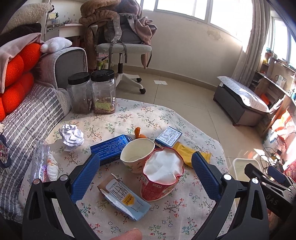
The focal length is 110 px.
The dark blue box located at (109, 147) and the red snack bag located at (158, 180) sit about 6.2 inches from each other.
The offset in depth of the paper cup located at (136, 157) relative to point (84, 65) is -8.7 inches.
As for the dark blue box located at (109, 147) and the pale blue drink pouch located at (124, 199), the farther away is the dark blue box.
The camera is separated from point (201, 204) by 8.3 inches.
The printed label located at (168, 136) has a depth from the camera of 14.4 inches.
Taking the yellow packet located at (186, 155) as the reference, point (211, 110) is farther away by 30.5 inches.
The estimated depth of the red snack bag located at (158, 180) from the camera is 7.4 inches.
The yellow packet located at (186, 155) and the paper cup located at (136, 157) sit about 6.8 inches from each other.
